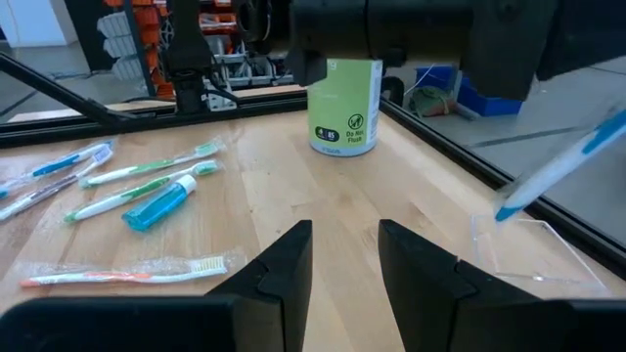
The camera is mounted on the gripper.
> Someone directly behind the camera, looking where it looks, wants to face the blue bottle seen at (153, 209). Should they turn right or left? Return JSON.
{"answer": "left"}
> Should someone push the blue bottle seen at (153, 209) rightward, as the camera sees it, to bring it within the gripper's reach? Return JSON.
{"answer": "yes"}
